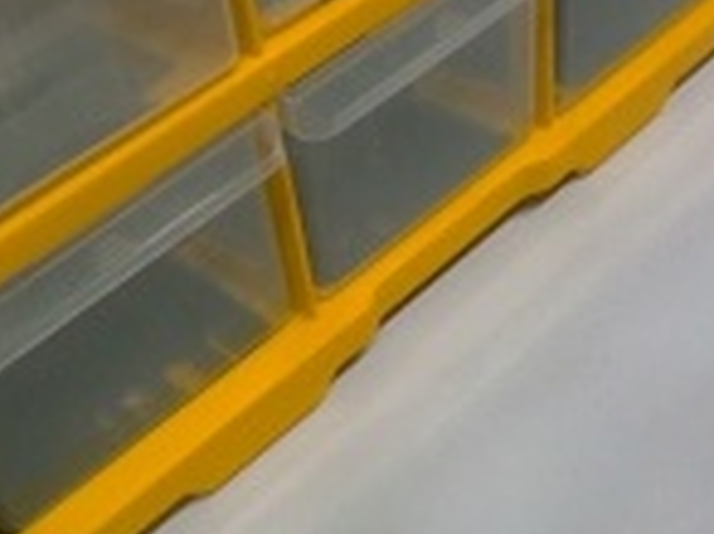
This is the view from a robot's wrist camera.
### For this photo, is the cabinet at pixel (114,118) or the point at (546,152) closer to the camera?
The cabinet at pixel (114,118)

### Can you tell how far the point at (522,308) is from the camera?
~36.7 cm

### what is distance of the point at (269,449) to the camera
~33.1 cm

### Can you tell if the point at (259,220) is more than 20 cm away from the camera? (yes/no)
Yes

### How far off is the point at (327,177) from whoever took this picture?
~31.8 cm

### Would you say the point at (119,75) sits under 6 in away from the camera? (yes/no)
No

